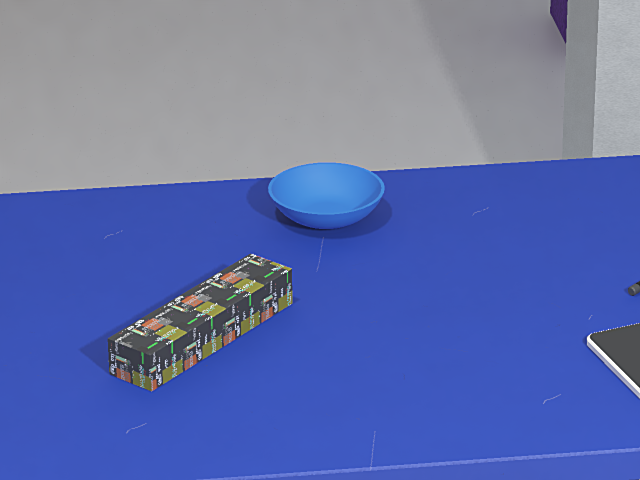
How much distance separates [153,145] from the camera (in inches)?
179.77

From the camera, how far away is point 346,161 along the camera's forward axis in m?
4.507

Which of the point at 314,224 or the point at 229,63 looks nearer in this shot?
the point at 314,224

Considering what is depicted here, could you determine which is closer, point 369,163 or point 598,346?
point 598,346

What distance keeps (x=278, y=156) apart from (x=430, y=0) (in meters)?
0.714

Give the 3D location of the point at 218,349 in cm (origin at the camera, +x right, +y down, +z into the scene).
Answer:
(-8.5, 9.2, 231.1)

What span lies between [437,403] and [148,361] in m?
0.238

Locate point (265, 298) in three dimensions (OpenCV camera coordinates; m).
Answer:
(-0.047, 0.050, 2.345)

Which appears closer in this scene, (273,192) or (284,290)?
(284,290)

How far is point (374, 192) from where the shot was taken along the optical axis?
8.292 ft

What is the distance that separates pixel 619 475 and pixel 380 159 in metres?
2.361

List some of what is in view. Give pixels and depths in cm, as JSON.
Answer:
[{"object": "bowl", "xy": [326, 194], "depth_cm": 255.3}]

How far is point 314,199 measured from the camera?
254.9 cm

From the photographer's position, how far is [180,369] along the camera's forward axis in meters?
2.275

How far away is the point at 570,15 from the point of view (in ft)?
12.545

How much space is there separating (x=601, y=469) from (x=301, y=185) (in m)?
0.505

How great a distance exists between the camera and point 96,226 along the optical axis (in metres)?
2.514

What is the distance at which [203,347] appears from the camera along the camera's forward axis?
2.292 m
